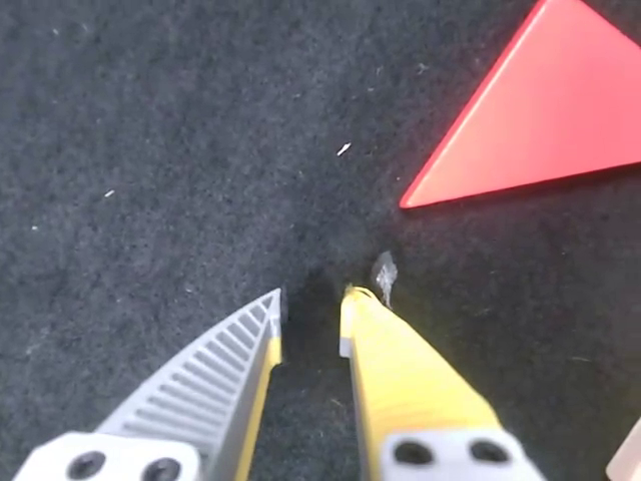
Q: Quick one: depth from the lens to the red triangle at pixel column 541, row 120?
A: Around 11.8 centimetres.
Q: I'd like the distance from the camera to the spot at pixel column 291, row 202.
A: Around 13.0 centimetres.
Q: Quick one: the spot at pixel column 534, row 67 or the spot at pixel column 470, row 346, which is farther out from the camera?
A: The spot at pixel column 470, row 346.
